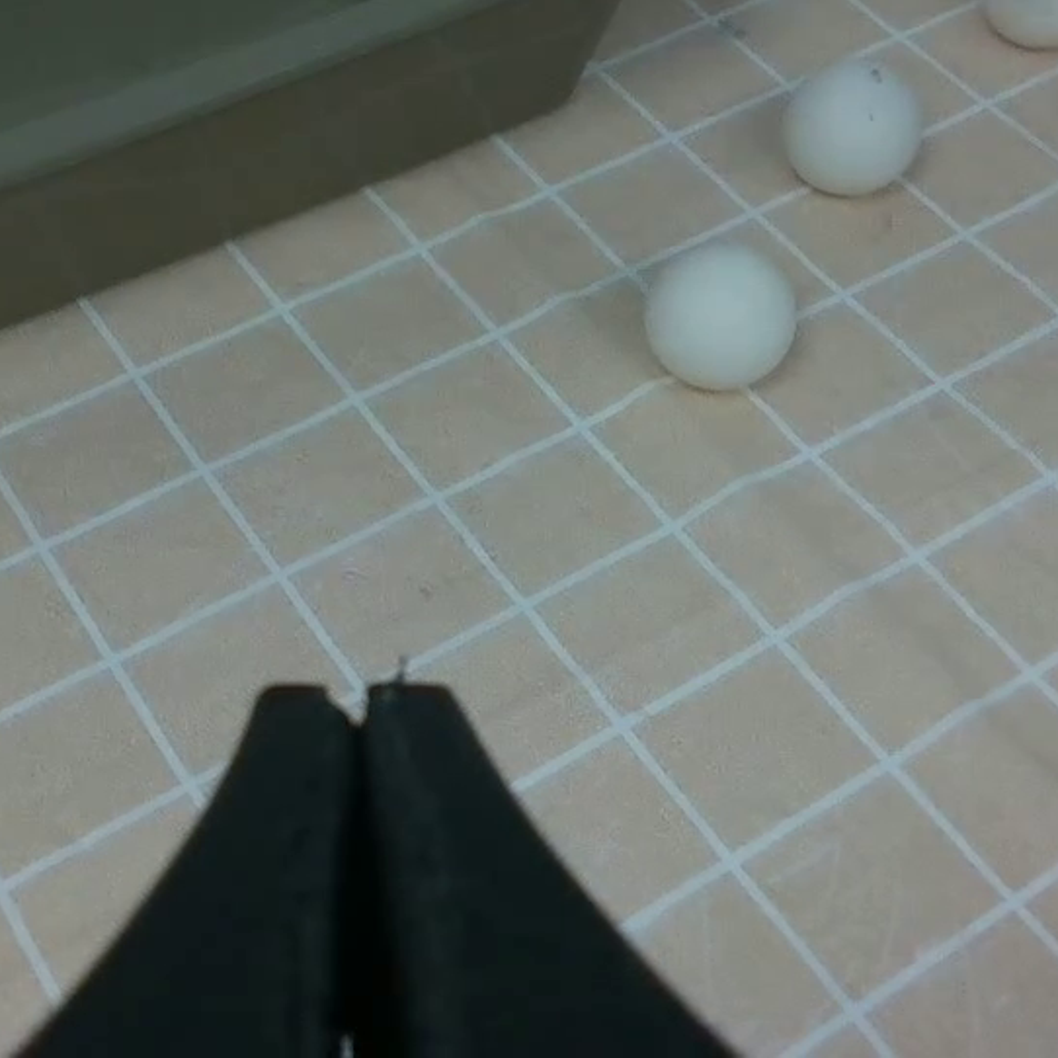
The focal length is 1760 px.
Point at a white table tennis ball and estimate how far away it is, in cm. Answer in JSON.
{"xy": [723, 299], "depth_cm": 47.5}
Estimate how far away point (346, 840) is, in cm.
9.3
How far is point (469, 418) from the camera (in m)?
0.490
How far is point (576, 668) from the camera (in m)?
0.438
